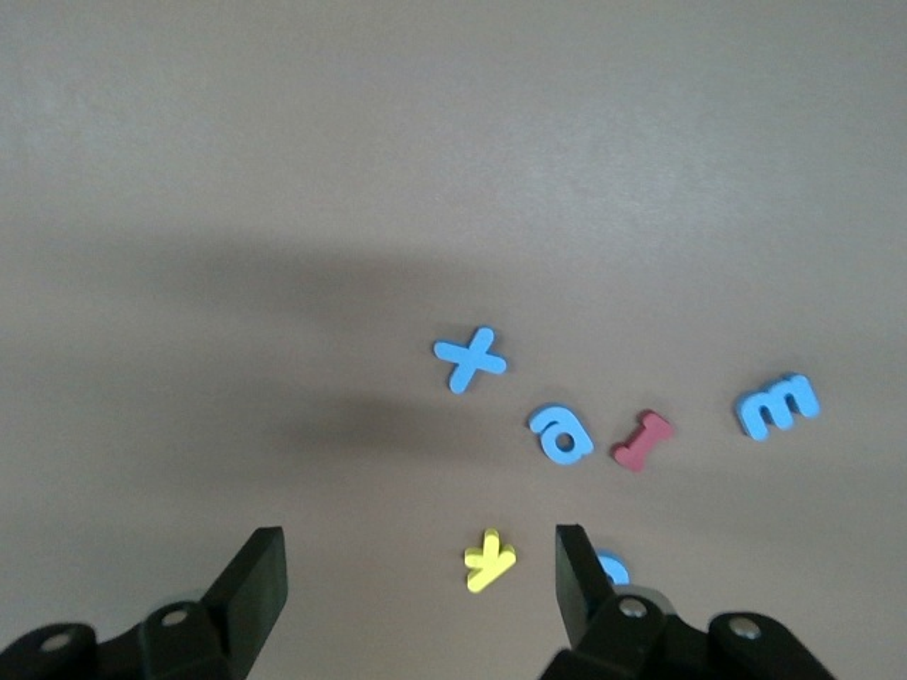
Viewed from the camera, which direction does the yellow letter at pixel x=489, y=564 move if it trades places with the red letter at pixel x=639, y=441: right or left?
right
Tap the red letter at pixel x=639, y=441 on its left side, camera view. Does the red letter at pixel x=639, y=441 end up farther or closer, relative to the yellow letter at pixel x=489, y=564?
farther
